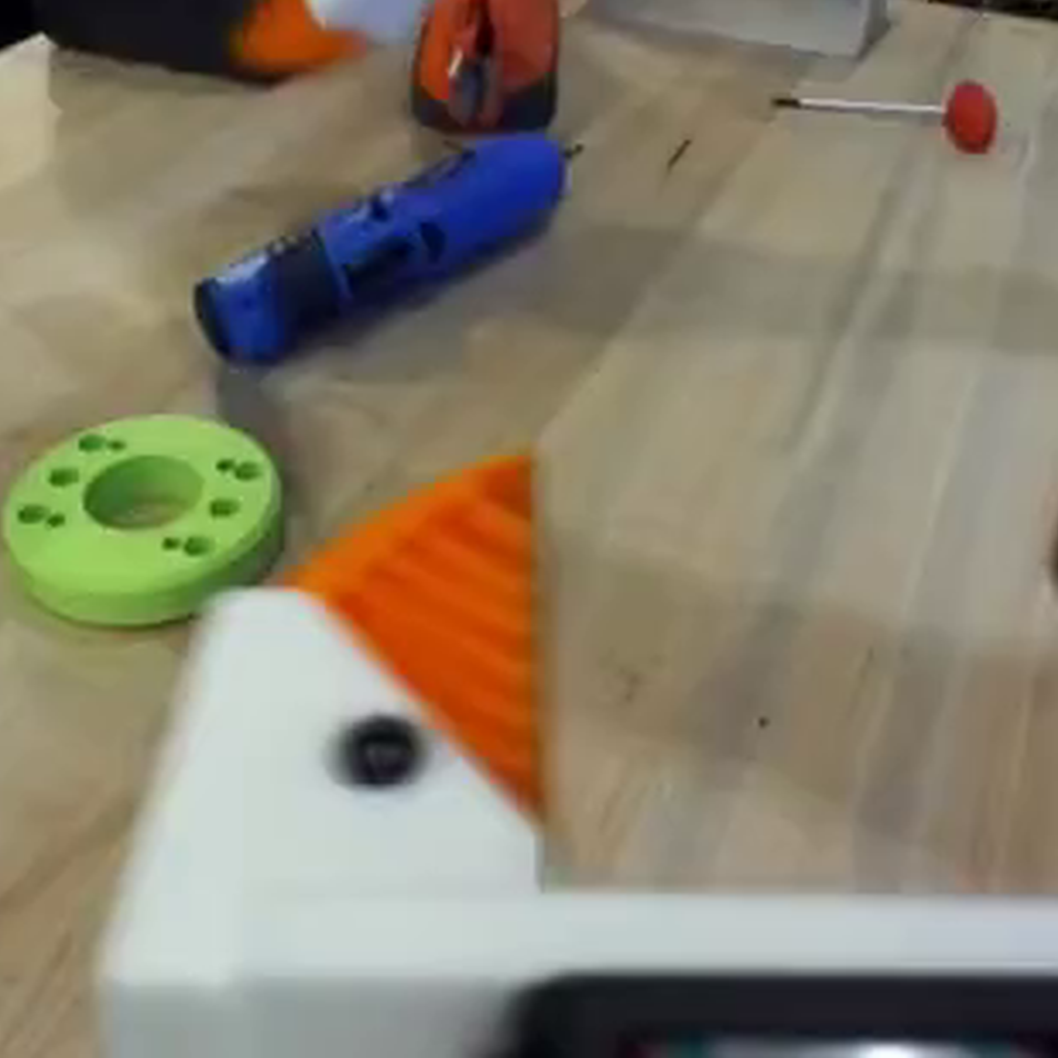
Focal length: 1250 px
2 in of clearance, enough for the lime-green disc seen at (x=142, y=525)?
no

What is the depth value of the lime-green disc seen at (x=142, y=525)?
about 42.2 cm

